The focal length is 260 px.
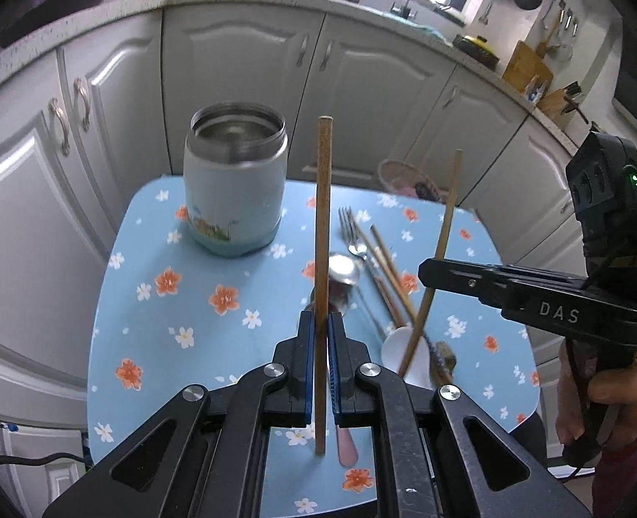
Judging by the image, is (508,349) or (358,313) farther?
(508,349)

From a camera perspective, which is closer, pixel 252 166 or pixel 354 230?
pixel 252 166

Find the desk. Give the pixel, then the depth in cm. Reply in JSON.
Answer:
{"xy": [154, 321], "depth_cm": 20.6}

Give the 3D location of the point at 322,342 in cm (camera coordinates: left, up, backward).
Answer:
(-0.2, -4.1, -12.2)

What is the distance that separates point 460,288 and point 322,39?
2.477 ft

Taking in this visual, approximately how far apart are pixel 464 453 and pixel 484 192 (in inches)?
52.27

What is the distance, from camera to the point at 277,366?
8.2cm

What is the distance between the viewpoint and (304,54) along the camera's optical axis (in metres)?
0.576

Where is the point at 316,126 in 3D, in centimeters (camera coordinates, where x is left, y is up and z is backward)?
(0.6, 45.5, -81.3)

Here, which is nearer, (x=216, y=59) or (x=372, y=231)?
(x=372, y=231)

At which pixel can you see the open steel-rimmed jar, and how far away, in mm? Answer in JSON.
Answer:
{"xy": [237, 185], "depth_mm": 191}

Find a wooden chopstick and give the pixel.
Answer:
[323, 244]

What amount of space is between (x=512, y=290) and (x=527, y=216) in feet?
3.574

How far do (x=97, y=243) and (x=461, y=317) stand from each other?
2.183 feet

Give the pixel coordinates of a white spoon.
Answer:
(400,350)

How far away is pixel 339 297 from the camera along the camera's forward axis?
25.2 cm

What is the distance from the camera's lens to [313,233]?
0.309 m

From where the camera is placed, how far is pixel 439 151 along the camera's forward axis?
0.931m

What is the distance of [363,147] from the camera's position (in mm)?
906

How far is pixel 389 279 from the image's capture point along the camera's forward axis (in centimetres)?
28.5

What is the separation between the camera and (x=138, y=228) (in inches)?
9.88
